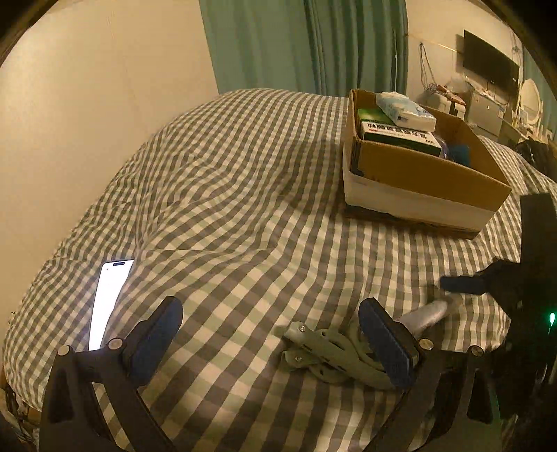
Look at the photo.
> Range to the green-and-white carton at pixel (397, 134)? Use inches.
6.5 inches from the camera.
> Range to the brown cardboard box at pixel (418, 167)? Use inches.
6.1 inches from the camera.
> Range to the light blue tissue pack at pixel (404, 111)? Use inches.
6.1 inches from the camera.
